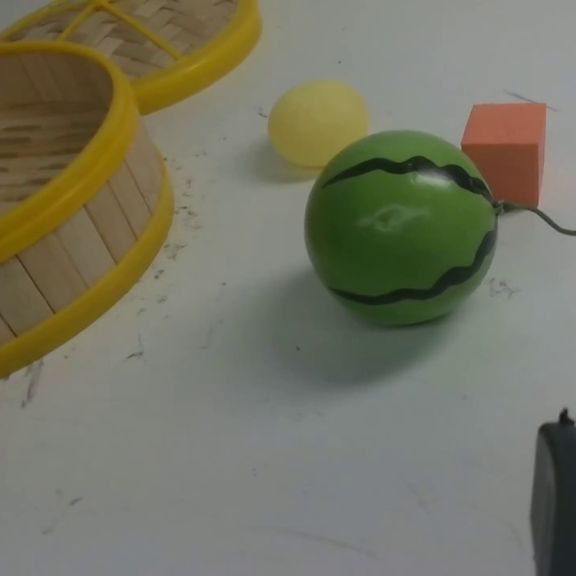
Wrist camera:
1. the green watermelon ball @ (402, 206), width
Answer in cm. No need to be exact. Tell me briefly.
7 centimetres
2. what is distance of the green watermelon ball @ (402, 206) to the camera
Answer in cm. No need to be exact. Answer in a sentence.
It's roughly 26 centimetres from the lens.
